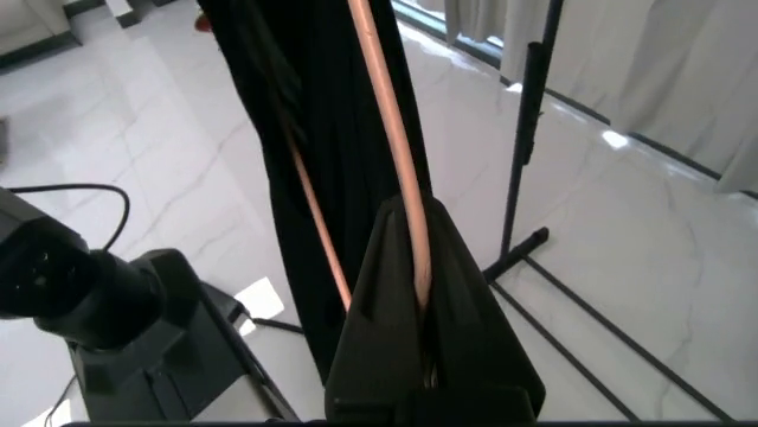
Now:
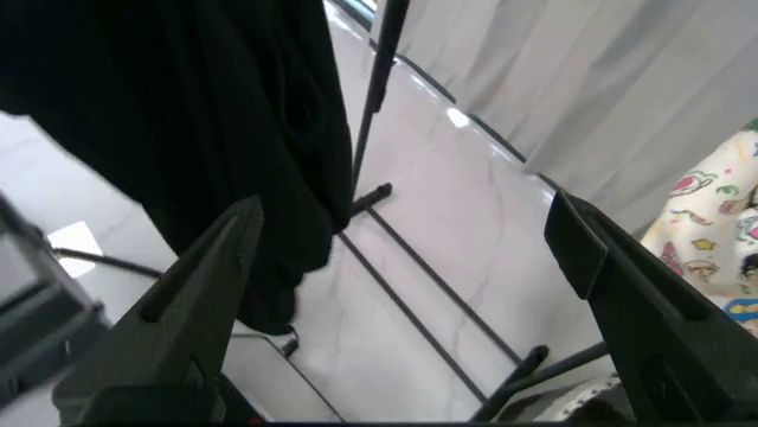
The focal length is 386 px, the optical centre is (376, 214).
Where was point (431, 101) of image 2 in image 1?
[579, 127]
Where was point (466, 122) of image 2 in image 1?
[625, 143]
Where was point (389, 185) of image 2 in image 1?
[545, 230]
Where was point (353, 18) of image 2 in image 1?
[481, 59]
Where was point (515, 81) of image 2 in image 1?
[688, 86]
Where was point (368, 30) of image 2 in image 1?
[498, 67]
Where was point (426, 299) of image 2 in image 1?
[611, 360]
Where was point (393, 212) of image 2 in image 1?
[555, 259]
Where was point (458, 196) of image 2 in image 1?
[632, 231]
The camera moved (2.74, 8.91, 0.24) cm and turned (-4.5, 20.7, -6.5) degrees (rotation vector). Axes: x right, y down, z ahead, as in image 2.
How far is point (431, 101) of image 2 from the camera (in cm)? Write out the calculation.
Same point in image 1: (579, 127)
Lens distortion: small
Without the rotation = (579, 127) rotated by (4.5, -20.7, 6.5) degrees = (435, 120)
Shift in y = 120 - 101 = 19 px
Pixels from centre = 120 - 214 = -94 px
Depth = (focal length × move down - pixels from centre × move ahead) / shift = (386 × 8.91 - (-94) × 0.24) / 19 = (3439.26 - (-22.56)) / 19 = 3461.82 / 19 = 182.2 cm
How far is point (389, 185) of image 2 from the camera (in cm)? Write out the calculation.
Same point in image 1: (545, 230)
Lens distortion: small
Without the rotation = (545, 230) rotated by (4.5, -20.7, 6.5) degrees = (395, 209)
Shift in y = 209 - 185 = 24 px
Pixels from centre = 209 - 214 = -5 px
Depth = (focal length × move down - pixels from centre × move ahead) / shift = (386 × 8.91 - (-5) × 0.24) / 24 = (3439.26 - (-1.2)) / 24 = 3440.46 / 24 = 143.4 cm
